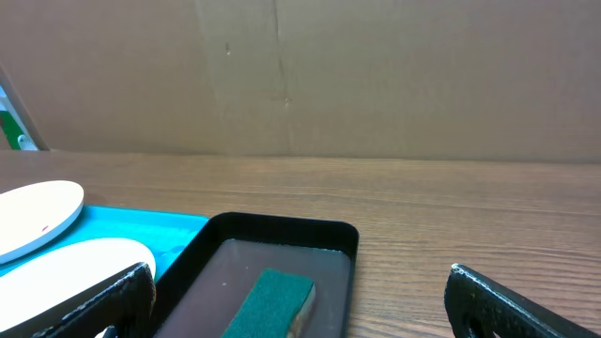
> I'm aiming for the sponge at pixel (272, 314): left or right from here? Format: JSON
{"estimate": "left"}
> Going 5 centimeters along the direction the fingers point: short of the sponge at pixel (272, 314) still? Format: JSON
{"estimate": true}
